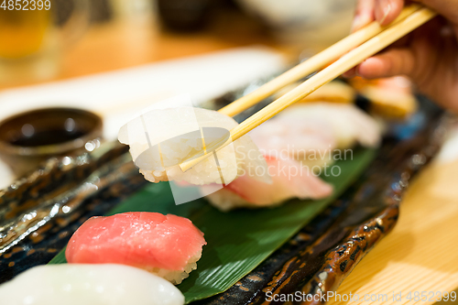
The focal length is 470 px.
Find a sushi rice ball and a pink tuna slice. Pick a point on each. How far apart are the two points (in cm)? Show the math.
Sushi rice ball: at (186, 142), depth ≈ 20.4 cm
Pink tuna slice: at (136, 241), depth ≈ 20.0 cm
Offset in the image plane ≈ 4.7 cm
Depth offset = 20.4 − 20.0 = 0.4 cm
Straight-line distance = √(offset in the image plane² + depth offset²) = √(4.7² + 0.4²) = 4.7 cm
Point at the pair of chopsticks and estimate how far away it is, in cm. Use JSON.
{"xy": [339, 67], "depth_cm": 22.7}
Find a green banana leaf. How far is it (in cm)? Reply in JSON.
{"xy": [237, 228], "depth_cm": 24.7}
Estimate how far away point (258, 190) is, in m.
0.26
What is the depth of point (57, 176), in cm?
25.8
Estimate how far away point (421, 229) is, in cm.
26.1
